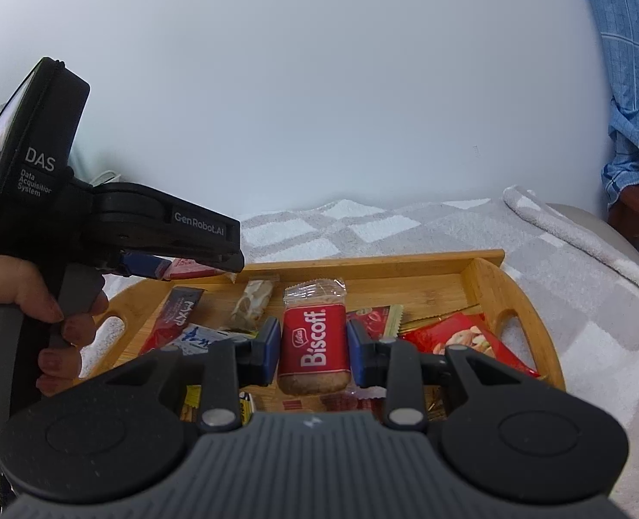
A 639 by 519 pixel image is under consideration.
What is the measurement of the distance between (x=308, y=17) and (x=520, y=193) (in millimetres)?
408

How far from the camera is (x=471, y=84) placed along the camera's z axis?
392 mm

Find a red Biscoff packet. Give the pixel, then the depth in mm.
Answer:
(314, 347), 126 mm

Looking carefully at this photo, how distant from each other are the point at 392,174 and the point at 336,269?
10.95 inches

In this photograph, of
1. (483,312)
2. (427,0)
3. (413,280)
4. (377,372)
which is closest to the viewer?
(377,372)

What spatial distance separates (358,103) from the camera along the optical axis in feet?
1.47

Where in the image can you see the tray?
(425,260)

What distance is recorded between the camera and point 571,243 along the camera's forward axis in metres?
0.29

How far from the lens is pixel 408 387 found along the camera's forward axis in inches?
2.76

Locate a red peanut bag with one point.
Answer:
[469,340]

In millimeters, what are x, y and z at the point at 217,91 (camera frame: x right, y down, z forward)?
(-172, -284, 474)

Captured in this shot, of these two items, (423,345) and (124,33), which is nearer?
(423,345)

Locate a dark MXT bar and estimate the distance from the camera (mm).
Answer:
(175,318), 263 mm

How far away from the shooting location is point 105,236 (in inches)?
5.08

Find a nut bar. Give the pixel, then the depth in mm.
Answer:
(253, 303), 262 mm

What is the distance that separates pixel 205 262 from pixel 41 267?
0.325 feet

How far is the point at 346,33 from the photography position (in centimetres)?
38.8

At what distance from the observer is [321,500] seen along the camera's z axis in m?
0.04

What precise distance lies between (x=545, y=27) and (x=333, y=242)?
18.63 inches

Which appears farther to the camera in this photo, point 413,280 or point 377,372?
point 413,280

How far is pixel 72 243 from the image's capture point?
11.8 cm

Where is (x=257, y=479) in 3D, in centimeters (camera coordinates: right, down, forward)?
(-0.9, 3.5, 4.2)
